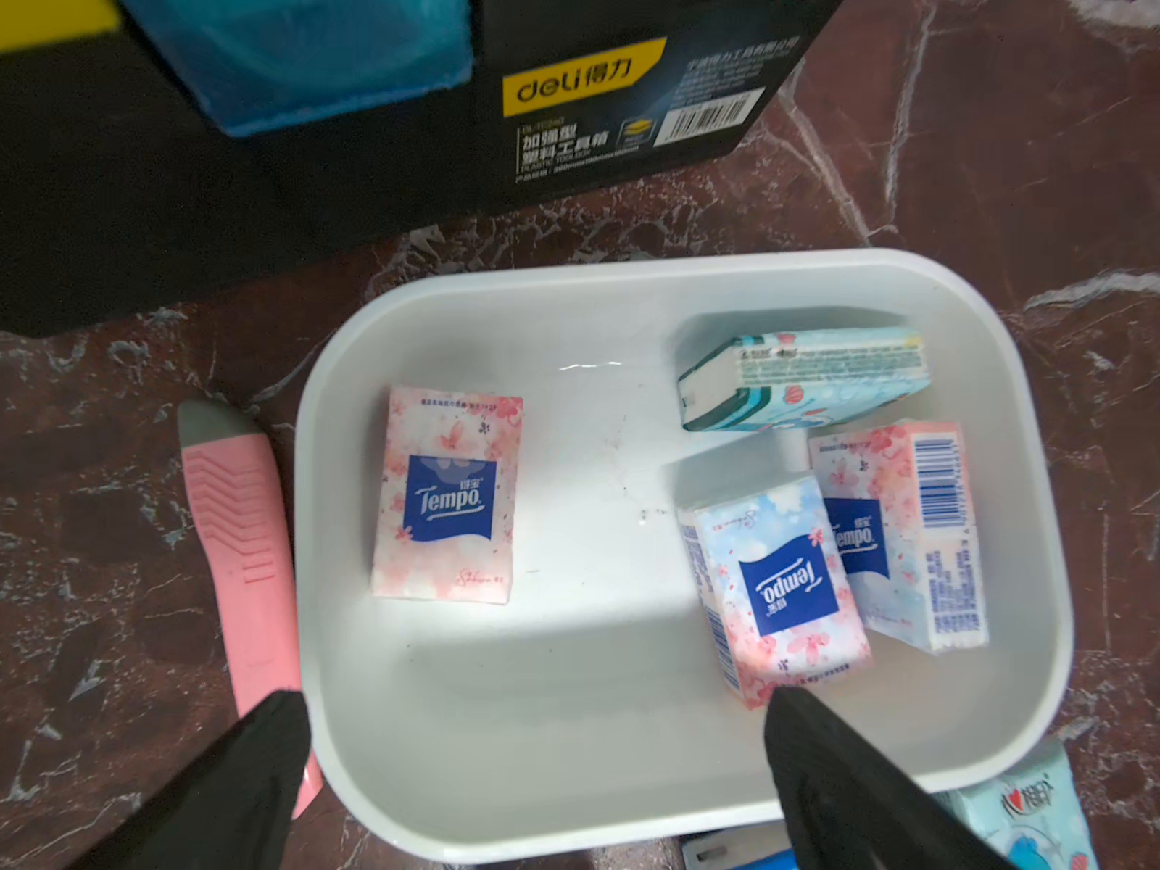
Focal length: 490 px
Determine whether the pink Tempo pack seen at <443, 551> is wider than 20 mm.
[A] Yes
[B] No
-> [A] Yes
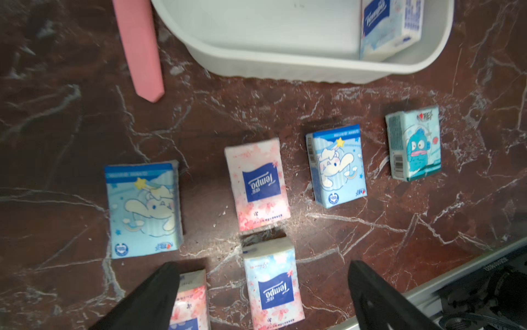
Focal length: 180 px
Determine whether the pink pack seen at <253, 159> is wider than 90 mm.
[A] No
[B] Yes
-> [A] No
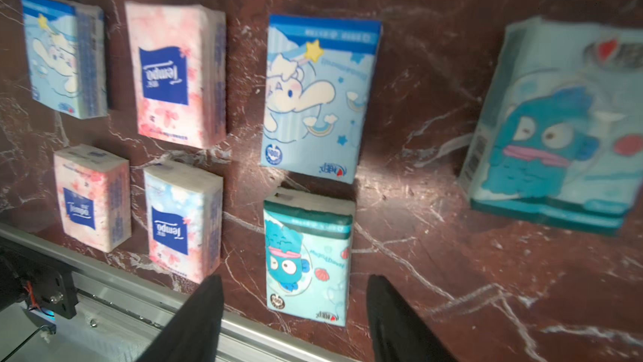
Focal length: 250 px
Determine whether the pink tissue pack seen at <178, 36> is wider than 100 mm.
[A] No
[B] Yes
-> [A] No
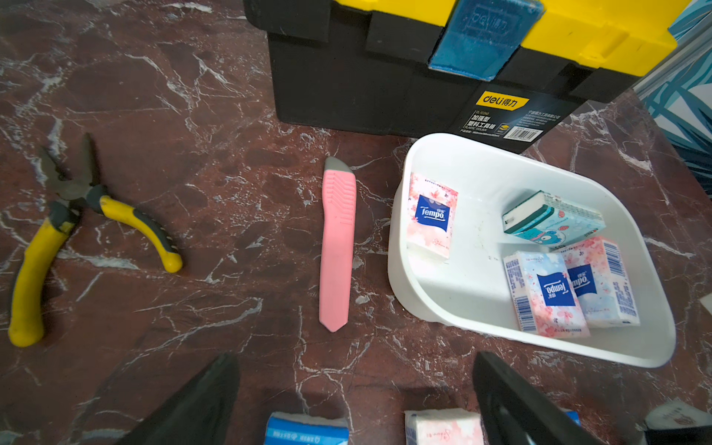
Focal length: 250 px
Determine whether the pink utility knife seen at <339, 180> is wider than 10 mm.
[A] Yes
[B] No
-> [A] Yes
